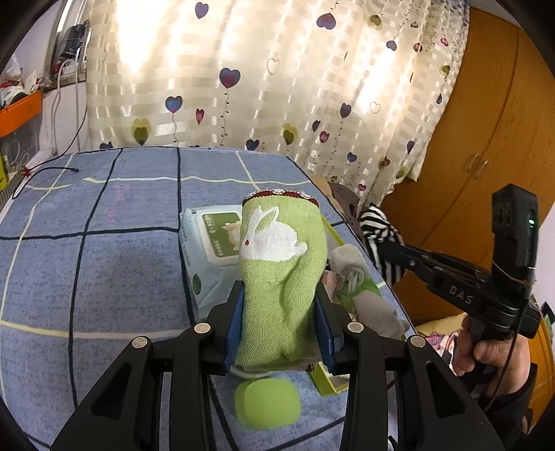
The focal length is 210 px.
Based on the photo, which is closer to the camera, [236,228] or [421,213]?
[236,228]

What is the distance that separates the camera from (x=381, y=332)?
22.9cm

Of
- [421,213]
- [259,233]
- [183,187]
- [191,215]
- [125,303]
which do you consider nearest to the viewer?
[259,233]

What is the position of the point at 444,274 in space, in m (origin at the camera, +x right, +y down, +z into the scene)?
(0.120, 0.030, 0.114)

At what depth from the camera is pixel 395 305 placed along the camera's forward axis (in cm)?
32.3

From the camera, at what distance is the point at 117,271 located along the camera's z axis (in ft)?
0.72

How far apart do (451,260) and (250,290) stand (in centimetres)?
20.4

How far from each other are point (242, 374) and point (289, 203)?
0.14 metres

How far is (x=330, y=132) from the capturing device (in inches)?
29.78

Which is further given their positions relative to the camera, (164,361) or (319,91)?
(319,91)

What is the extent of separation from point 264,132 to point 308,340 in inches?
26.06

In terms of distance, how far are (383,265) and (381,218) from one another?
0.153 feet

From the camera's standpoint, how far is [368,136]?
78.1 centimetres

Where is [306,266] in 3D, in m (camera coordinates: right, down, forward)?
(0.016, 0.018, 0.113)

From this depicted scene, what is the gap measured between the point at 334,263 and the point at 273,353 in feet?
0.74

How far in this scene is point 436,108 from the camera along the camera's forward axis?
618 millimetres

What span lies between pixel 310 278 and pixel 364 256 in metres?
0.32

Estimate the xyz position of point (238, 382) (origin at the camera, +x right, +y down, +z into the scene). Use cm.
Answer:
(-4.0, 15.9, 18.3)

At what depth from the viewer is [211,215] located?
0.857 feet

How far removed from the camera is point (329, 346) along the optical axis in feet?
0.24

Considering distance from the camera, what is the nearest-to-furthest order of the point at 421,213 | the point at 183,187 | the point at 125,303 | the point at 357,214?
the point at 125,303, the point at 183,187, the point at 421,213, the point at 357,214

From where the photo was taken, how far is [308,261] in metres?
0.12
